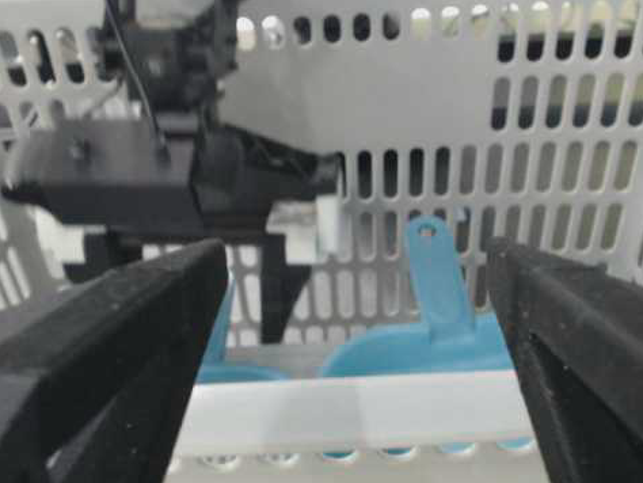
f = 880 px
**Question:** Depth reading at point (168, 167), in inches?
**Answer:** 14

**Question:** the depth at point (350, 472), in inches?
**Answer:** 10

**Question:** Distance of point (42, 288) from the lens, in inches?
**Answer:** 22

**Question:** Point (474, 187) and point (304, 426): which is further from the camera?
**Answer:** point (474, 187)

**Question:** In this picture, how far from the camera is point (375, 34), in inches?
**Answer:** 18

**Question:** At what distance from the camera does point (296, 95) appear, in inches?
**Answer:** 19

